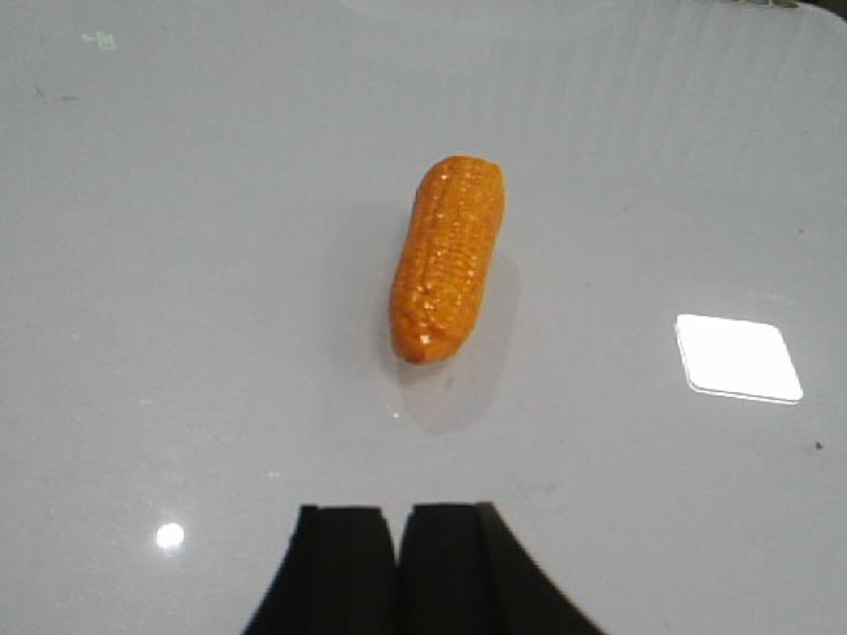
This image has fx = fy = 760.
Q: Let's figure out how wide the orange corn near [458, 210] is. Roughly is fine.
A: about 4 cm
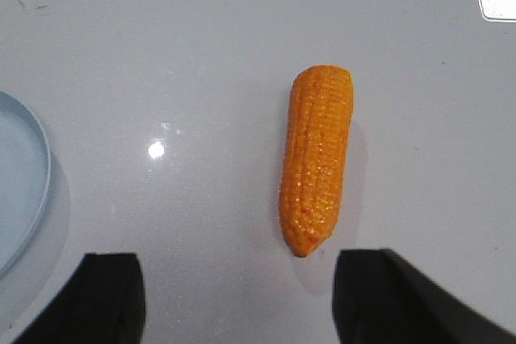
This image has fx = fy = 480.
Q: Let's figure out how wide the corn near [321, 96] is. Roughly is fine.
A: about 4 cm
